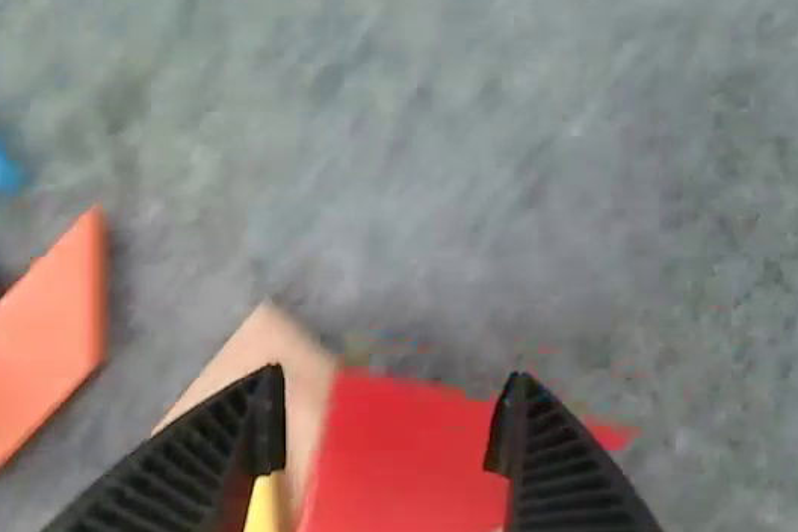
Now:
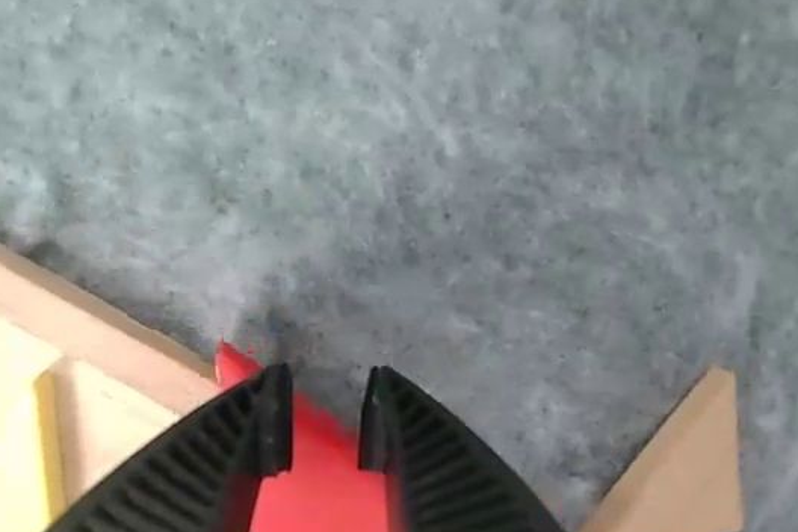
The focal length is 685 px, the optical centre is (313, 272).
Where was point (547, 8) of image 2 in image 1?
[767, 365]
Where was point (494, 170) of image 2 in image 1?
[701, 462]
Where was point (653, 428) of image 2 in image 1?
out of view
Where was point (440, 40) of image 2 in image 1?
[693, 360]
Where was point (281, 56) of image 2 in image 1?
[583, 332]
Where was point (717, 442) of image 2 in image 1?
out of view
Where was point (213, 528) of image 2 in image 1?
on the gripper
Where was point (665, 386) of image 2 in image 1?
out of view
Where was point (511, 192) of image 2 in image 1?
[707, 483]
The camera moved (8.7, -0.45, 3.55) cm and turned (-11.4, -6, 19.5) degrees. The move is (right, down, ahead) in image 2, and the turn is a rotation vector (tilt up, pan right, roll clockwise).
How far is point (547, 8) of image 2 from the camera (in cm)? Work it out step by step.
In image 1: (767, 365)
Lens distortion: small
Corrected for the turn = (767, 365) rotated by (11.4, 6, -19.5) degrees = (868, 47)
Disparity in x = 868 - 547 = 321 px
Pixels from centre = 868 - 313 = 555 px
Depth = (focal length * move right - pixels from centre * move ahead) / disparity = (685 * 8.7 - 555 * 3.55) / 321 = (5959.5 - 1970.25) / 321 = 3989.25 / 321 = 12.4 cm
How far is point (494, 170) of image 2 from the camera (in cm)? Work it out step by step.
In image 1: (701, 462)
Lens distortion: small
Corrected for the turn = (701, 462) rotated by (11.4, 6, -19.5) degrees = (815, 173)
Disparity in x = 815 - 494 = 321 px
Pixels from centre = 815 - 313 = 502 px
Depth = (focal length * move right - pixels from centre * move ahead) / disparity = (685 * 8.7 - 502 * 3.55) / 321 = (5959.5 - 1782.1) / 321 = 4177.4 / 321 = 13.0 cm
